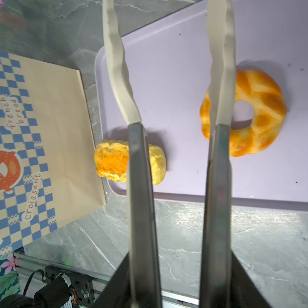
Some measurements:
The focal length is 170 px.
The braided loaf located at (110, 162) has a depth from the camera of 29.6 cm.
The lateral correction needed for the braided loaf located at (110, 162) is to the left.
